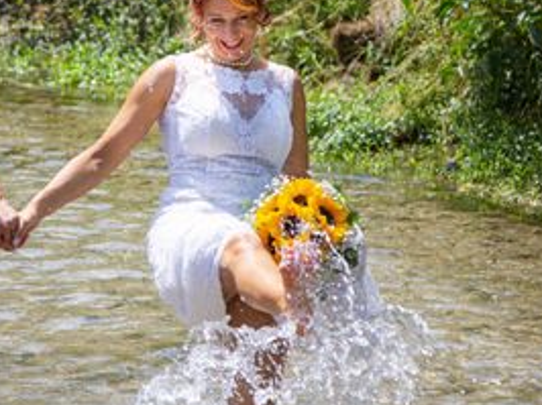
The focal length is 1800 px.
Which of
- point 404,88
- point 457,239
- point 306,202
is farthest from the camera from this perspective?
point 404,88

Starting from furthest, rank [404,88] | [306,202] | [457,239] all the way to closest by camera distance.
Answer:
[404,88] > [457,239] > [306,202]

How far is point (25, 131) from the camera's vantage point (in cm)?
1218

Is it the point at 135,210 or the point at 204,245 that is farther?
the point at 135,210

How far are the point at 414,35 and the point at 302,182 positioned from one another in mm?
6385

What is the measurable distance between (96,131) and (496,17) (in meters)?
3.08

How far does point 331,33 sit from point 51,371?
5.56 metres

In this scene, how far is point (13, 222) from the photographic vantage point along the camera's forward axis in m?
5.57

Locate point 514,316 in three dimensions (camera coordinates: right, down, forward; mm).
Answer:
(1085, 509, 8104)

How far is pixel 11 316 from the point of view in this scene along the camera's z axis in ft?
26.5

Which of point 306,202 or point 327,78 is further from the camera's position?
point 327,78

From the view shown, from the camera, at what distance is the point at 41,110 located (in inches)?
510

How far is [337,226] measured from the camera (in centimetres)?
529

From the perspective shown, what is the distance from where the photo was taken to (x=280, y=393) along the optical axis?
5432mm

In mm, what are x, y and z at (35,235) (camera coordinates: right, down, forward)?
(-1259, 175, 9569)

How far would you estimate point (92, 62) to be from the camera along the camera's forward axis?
1418cm

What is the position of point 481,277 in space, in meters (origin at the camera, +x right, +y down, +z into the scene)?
(1.01, 0.36, 8.72)

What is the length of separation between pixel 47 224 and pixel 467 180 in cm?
249

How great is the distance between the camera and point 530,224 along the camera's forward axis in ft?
31.8

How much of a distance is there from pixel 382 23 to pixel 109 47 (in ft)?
10.3

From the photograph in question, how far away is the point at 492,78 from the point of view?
35.0 feet

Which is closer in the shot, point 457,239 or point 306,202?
point 306,202

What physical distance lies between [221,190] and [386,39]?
643 centimetres
